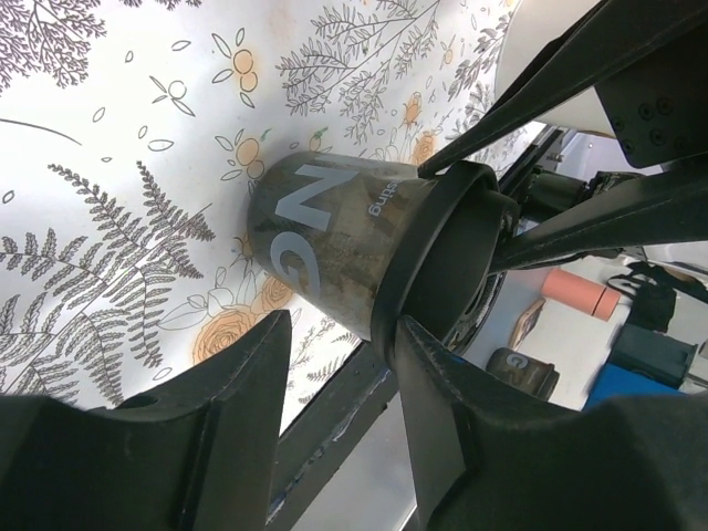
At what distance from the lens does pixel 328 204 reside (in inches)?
6.64

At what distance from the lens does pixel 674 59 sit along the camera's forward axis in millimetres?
137

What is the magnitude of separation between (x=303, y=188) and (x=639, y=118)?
12.9 cm

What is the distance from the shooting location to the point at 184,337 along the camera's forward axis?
205 millimetres

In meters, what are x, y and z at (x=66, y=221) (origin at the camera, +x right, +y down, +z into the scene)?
(-0.095, -0.016, 0.146)

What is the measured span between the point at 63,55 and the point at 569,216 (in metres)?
0.169

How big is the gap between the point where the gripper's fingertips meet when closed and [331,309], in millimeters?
23

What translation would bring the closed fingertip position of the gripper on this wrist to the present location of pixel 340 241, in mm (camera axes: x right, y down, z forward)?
(-1, -28, 9)

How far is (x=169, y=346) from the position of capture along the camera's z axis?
7.91 inches

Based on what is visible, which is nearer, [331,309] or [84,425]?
[84,425]

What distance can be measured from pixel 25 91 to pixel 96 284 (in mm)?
69

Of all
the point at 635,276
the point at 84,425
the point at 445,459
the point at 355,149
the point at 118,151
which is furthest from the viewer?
the point at 635,276

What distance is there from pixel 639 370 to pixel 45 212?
2.840m

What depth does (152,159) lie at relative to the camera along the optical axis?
0.526 ft

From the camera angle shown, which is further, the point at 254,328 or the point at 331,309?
the point at 331,309

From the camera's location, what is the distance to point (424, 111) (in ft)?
0.955

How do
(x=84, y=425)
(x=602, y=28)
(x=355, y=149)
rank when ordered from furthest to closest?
(x=355, y=149)
(x=602, y=28)
(x=84, y=425)

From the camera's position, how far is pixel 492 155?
0.414 meters

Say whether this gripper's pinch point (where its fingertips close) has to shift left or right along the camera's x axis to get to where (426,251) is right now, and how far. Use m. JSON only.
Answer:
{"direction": "right", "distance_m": 0.027}

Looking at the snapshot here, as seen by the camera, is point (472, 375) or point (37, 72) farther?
point (37, 72)

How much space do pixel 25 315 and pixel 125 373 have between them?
2.04 inches

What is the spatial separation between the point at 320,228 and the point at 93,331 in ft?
0.320

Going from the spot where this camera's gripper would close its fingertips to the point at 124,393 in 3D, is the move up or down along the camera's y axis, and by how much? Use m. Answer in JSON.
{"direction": "down", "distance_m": 0.037}

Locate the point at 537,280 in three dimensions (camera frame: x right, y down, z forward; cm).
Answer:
(36.5, 2.1, 82.2)

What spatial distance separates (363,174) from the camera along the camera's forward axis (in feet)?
0.560

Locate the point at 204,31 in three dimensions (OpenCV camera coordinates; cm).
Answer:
(-5.2, -8.7, 15.7)

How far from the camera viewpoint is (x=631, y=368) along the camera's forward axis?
236.7 cm
